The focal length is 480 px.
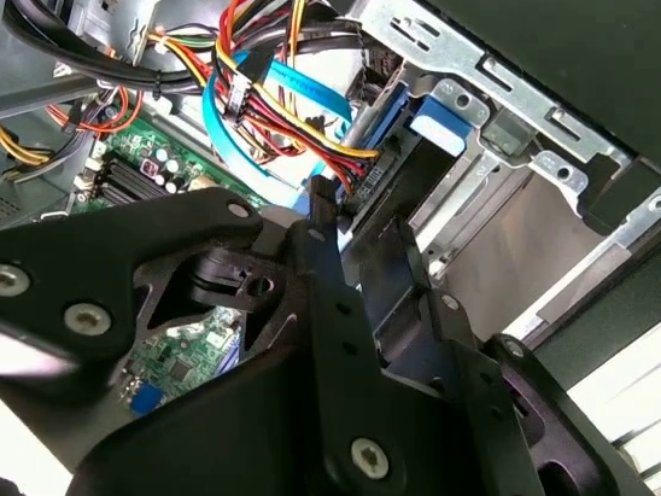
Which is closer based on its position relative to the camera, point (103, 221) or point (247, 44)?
point (103, 221)

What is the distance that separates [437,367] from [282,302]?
0.117 ft

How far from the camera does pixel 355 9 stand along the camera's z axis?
0.396 feet

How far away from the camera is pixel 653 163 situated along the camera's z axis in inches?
4.66

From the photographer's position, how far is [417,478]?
0.073 meters

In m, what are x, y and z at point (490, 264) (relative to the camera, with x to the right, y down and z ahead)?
(0.088, 0.009, 0.265)

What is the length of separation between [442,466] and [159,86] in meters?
0.242

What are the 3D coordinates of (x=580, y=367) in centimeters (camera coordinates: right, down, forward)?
(7.7, 3.7, 14.6)

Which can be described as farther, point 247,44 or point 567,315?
point 247,44

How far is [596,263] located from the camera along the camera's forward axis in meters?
0.138

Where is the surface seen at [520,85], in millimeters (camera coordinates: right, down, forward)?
(48, -41, 120)

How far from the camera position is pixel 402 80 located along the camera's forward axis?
14.8cm

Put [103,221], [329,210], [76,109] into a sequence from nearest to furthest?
[103,221] → [329,210] → [76,109]

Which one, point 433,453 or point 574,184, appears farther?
point 574,184

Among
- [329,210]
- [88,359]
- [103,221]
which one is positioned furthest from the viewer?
[329,210]

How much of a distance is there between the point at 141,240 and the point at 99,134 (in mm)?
257

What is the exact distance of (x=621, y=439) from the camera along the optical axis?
0.368m

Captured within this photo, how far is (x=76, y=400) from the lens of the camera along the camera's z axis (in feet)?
0.218

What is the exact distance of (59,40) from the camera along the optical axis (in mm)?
215

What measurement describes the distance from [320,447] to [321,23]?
0.198 m

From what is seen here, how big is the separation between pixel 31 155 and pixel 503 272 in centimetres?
28.5

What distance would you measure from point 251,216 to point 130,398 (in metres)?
0.374

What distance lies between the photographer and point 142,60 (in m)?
0.259
